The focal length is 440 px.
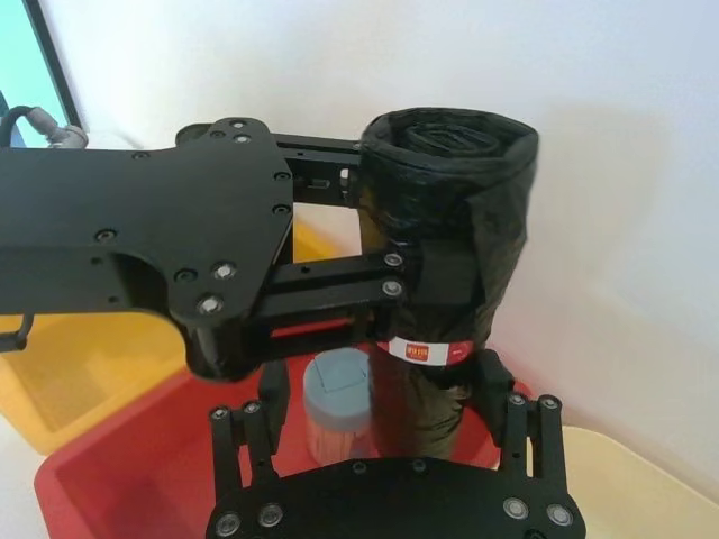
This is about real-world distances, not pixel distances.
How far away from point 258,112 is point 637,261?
30.6cm

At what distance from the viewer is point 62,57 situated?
65.4 centimetres

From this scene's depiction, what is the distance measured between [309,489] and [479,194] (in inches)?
3.00

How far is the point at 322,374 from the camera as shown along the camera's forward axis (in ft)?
0.864

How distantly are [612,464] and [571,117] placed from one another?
194mm

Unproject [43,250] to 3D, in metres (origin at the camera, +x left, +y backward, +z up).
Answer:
(0.083, -0.114, 0.005)

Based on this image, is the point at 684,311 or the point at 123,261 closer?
the point at 123,261

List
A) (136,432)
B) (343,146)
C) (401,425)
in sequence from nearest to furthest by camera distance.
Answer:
(343,146) → (401,425) → (136,432)

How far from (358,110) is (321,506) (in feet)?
0.897

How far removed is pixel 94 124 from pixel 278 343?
743mm

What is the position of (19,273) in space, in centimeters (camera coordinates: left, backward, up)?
(9.1, -11.7, -0.1)

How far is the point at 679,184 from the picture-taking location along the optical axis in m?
0.195

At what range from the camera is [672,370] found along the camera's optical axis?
0.775ft

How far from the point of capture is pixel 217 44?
0.376 meters

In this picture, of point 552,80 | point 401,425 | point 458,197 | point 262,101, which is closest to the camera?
point 458,197

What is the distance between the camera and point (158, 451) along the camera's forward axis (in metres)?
0.281

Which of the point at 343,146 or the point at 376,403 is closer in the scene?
the point at 343,146

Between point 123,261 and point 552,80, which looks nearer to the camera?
point 123,261

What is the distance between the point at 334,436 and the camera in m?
0.259

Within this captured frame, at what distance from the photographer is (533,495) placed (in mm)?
86

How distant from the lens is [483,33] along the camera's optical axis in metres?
0.232

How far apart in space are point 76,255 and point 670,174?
0.759ft

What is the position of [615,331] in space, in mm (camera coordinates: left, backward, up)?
(-145, -251, -36)
